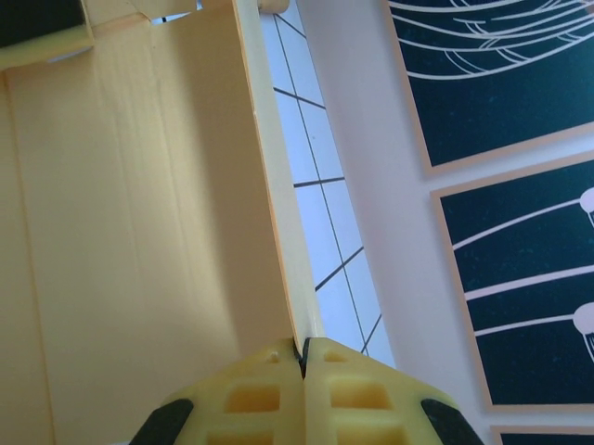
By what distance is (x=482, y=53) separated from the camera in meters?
0.46

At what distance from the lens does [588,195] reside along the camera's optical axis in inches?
17.21

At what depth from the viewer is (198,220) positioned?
0.14 meters

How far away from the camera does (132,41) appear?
0.14 m

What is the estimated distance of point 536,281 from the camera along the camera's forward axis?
473mm

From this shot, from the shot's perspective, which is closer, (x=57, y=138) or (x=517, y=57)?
(x=57, y=138)

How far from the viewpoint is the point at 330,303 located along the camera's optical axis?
0.37m

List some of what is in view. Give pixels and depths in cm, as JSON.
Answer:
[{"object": "upright side wall", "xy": [139, 232], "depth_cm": 13.9}]

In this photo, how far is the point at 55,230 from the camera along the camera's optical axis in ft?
0.47

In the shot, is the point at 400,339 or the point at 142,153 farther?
the point at 400,339

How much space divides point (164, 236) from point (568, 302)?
521 mm

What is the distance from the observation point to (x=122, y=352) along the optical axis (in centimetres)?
13.8

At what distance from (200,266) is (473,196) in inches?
17.58

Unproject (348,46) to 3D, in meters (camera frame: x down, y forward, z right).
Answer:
(-0.254, 0.516, 0.073)

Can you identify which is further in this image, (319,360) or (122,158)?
(122,158)

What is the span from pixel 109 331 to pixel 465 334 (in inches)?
19.74

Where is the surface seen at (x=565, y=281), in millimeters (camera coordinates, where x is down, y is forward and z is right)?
(70, 460, 341)

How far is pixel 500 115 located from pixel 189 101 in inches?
17.70
